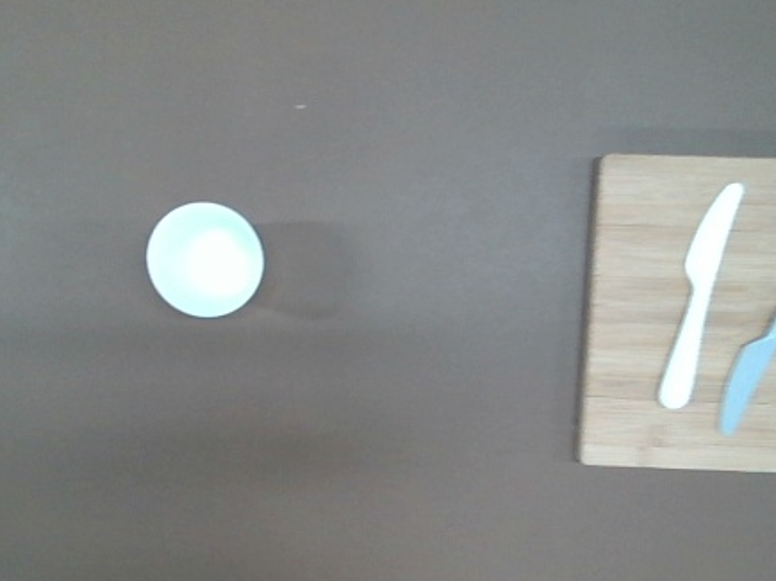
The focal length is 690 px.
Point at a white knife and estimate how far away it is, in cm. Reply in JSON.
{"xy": [705, 253], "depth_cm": 51.9}
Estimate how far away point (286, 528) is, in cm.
57.0
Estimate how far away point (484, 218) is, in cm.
53.2
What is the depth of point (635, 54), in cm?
51.2
